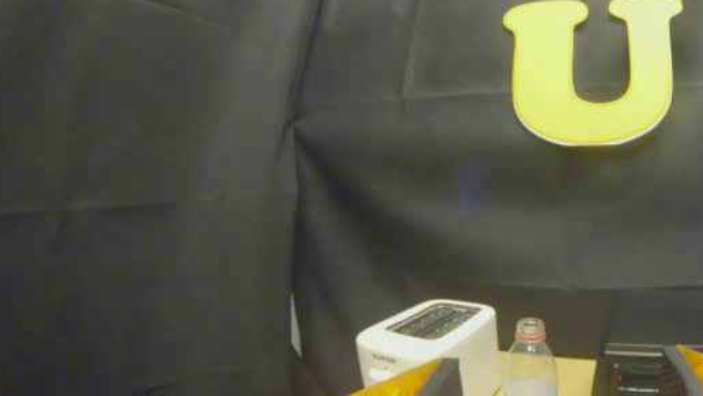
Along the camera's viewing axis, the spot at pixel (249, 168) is 89.1 centimeters out.
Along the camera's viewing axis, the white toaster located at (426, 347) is 51.0 centimeters out.
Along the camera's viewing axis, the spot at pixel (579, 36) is 69.4 centimeters out.
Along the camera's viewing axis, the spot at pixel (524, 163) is 75.3 centimeters out.
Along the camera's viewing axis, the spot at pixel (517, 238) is 76.6 centimeters out.
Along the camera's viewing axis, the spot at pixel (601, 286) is 67.2 centimeters out.
